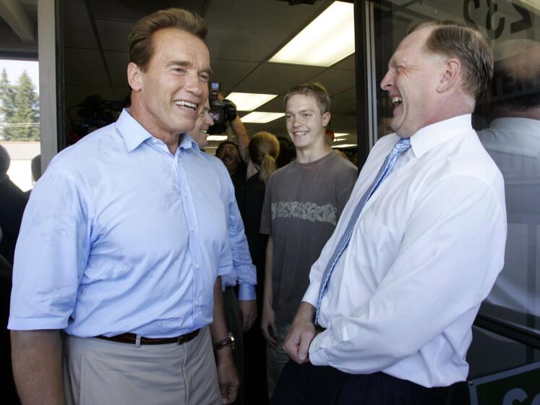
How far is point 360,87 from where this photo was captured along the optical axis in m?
1.99

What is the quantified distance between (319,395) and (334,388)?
0.06m

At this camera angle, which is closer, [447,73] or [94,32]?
[447,73]

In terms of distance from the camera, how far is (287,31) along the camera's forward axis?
3.71m

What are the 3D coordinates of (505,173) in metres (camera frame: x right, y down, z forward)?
(0.77, -0.09, 1.40)

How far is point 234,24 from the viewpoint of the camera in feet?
11.7

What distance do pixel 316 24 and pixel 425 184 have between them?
2939 mm

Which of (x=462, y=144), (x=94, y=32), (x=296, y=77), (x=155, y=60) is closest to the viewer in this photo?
(x=462, y=144)

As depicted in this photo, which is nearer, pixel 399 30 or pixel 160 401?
pixel 160 401

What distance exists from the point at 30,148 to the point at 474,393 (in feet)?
6.07

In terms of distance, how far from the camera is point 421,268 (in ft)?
2.81

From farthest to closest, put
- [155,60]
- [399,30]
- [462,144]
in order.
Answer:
[399,30] > [155,60] > [462,144]

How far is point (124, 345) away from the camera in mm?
1073

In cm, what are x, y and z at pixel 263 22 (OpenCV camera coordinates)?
(-5, -144, 349)

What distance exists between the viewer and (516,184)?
4.47ft

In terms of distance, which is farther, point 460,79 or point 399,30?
point 399,30

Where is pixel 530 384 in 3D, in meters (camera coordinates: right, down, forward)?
(0.81, 0.57, 1.34)

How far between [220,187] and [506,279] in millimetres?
985

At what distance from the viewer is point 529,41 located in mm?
1298

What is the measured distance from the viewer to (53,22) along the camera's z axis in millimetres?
1681

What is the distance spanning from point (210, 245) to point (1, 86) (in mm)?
1152

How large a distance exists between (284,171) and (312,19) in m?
1.85

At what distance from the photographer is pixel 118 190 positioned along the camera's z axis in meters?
1.08
